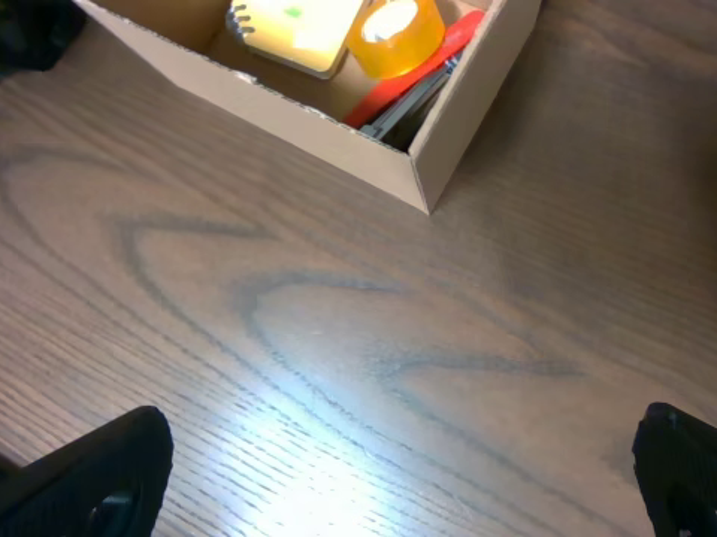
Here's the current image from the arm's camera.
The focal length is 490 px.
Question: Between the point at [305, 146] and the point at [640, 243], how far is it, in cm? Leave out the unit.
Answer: 20.3

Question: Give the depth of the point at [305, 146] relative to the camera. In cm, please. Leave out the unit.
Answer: 29.7

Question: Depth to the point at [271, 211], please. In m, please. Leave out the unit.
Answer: 0.306

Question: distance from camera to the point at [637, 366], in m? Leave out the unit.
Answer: 0.253

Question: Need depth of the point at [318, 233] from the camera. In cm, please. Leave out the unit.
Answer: 29.9

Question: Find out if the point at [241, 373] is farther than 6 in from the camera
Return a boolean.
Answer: True

